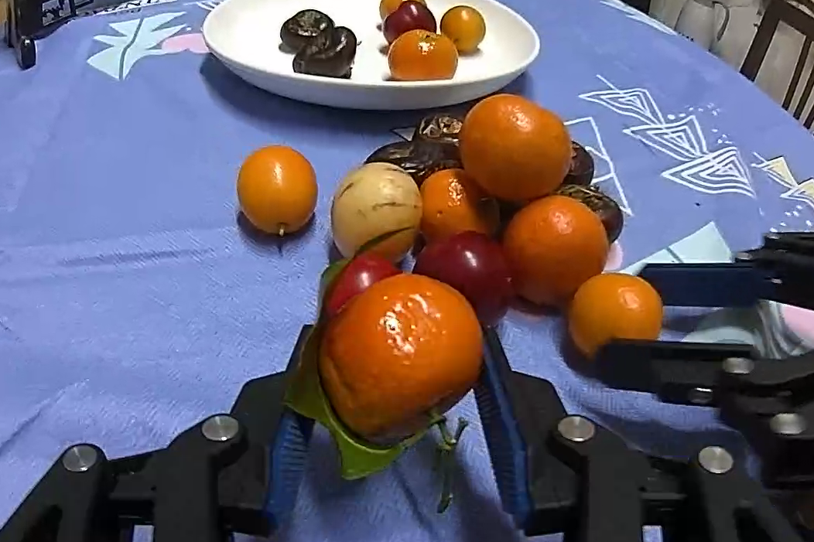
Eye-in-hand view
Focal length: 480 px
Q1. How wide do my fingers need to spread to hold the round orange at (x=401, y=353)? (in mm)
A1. Approximately 38 millimeters.

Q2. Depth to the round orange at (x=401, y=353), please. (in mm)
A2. Approximately 93 millimeters.

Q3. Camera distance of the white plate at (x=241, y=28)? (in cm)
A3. Approximately 34.6 centimeters.

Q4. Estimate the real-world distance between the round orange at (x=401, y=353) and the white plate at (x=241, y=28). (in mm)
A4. Approximately 336 millimeters.

